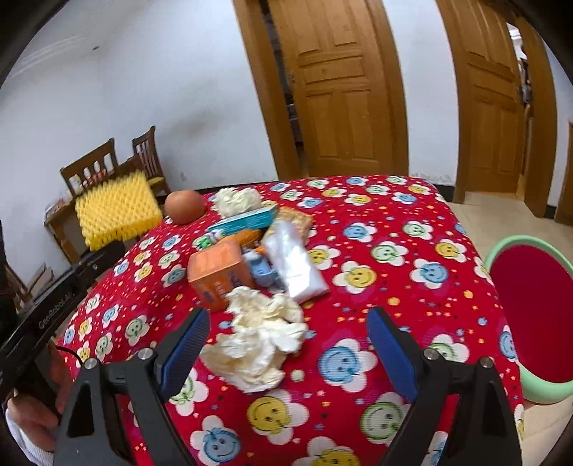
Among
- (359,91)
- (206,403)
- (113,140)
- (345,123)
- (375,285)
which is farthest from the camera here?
(345,123)

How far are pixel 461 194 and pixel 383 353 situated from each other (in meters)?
1.639

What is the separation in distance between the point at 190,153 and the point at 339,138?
135.2cm

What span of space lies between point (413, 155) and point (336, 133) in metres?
0.658

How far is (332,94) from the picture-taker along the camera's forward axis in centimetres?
135.0

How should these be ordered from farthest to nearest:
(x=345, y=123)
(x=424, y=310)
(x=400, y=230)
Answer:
1. (x=345, y=123)
2. (x=400, y=230)
3. (x=424, y=310)

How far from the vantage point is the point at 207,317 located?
0.106m

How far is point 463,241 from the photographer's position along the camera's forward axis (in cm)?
19.4

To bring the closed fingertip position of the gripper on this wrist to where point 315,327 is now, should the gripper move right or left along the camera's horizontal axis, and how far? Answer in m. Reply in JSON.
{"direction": "right", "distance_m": 0.021}

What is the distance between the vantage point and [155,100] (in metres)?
1.455

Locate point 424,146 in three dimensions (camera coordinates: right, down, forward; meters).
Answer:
(0.871, -0.656, 1.087)

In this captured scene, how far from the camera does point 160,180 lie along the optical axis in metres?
1.583

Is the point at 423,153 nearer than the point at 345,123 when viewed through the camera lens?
Yes

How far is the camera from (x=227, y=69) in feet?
3.843

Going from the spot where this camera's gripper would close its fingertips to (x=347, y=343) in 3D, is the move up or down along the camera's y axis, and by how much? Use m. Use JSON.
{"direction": "down", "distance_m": 0.032}

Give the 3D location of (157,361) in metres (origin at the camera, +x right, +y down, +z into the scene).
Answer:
(-0.049, 0.042, 0.064)

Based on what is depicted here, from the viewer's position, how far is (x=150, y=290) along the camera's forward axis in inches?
9.60

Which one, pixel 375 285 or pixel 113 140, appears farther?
pixel 113 140

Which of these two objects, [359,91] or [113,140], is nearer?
[113,140]

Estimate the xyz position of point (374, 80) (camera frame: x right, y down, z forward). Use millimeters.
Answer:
(601, -1161, 1088)

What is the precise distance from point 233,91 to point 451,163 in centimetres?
162.1

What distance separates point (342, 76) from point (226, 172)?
1275 mm

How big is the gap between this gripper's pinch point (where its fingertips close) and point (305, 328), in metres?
0.021

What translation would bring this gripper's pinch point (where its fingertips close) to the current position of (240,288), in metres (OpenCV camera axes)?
(-0.034, -0.010, 0.019)

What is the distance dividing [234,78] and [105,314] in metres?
1.683

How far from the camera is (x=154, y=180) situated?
1571 mm

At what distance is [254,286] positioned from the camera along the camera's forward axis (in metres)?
0.198
